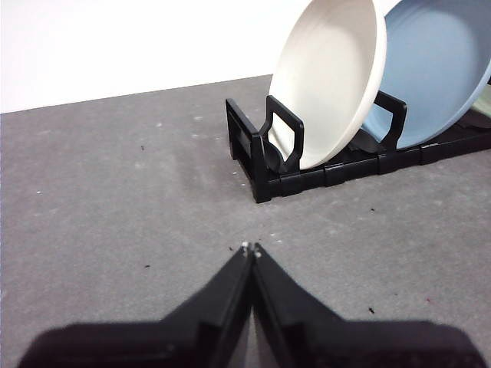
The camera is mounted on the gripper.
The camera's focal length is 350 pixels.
Query: how much do we translate the arm in the plane at right angles to the fingers to target the blue plate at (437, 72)
(in cm) Number only. Positive means right and up.
Result: 21.3, 5.2
Query: Would you say the black plate rack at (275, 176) is less than 57cm from the gripper's fingertips?
Result: yes
Query: What's the forward offset of the blue plate from the fingertips along the tool axis? (in cm) Number only.
Result: 30.6
